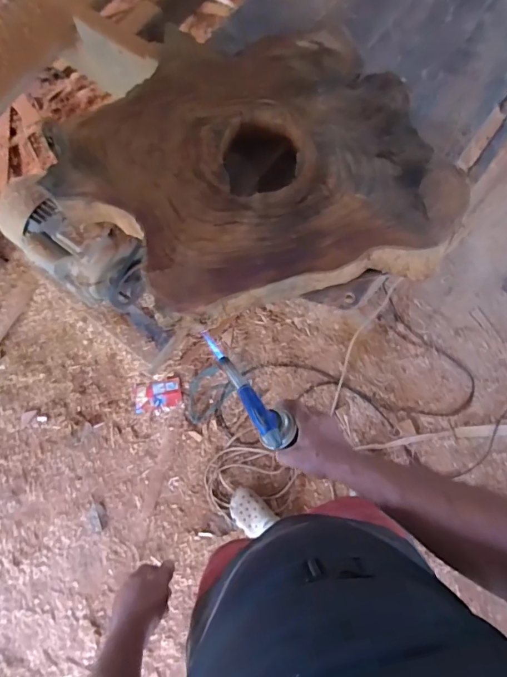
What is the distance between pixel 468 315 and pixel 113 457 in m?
1.423

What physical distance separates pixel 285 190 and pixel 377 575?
0.598 metres

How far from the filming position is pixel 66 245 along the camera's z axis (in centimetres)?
114.4

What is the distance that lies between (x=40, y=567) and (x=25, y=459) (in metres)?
0.348

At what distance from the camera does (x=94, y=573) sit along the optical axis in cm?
130.0

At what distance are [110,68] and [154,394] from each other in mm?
1004

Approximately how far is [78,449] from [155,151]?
42.88 inches

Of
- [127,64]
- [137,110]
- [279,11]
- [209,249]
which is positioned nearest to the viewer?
[209,249]

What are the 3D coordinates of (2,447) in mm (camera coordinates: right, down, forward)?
(-887, 384, 1428)

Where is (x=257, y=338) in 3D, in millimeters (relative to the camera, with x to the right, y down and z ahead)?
(16, 1, 1530)

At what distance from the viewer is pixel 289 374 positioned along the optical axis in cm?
149.2

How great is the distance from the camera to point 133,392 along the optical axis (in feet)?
4.808

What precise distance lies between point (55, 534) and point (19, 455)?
0.298 m

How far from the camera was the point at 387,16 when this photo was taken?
922mm

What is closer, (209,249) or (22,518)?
(209,249)

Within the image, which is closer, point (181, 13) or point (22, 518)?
point (181, 13)

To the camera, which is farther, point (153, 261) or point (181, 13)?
point (181, 13)

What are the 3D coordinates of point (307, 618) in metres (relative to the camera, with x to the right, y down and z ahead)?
(0.040, 0.207, 0.299)

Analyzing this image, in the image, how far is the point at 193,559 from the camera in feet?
4.323

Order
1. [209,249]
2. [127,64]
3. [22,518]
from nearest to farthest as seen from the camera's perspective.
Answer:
1. [209,249]
2. [127,64]
3. [22,518]

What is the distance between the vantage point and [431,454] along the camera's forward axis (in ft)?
4.661

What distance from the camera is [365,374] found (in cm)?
148.6

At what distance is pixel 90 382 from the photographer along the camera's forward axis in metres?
1.483
